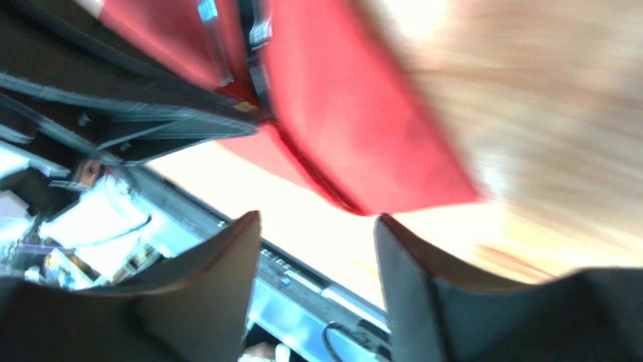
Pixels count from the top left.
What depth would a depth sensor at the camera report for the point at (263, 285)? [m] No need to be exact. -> approximately 0.50 meters
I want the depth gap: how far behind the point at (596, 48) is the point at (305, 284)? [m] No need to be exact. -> approximately 0.30 meters
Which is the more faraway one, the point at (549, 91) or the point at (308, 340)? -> the point at (308, 340)
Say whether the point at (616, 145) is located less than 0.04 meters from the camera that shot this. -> no
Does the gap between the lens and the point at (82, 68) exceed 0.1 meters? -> yes
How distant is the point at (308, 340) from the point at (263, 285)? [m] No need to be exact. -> approximately 0.19 meters
